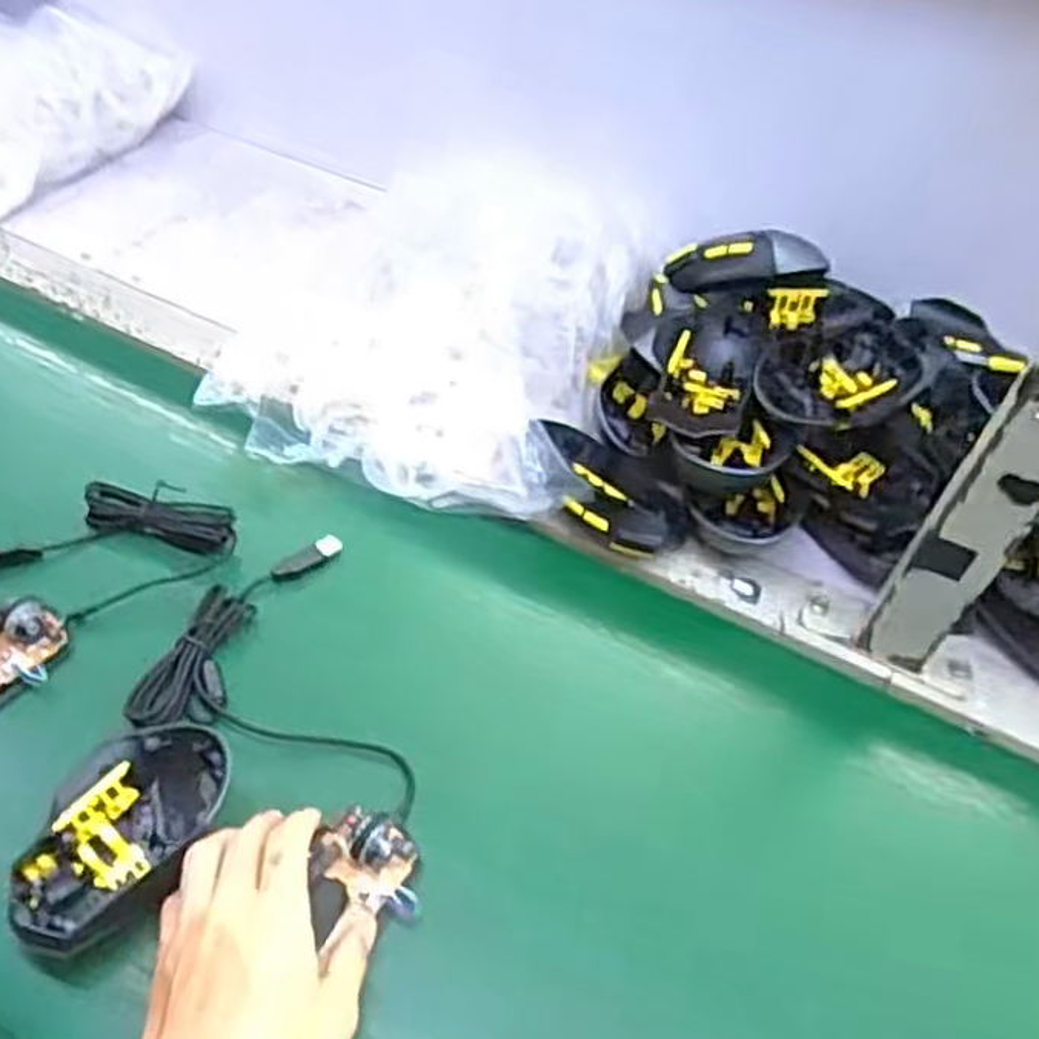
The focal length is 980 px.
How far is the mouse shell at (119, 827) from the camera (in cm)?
47.9
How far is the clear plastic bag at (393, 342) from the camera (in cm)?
73.6
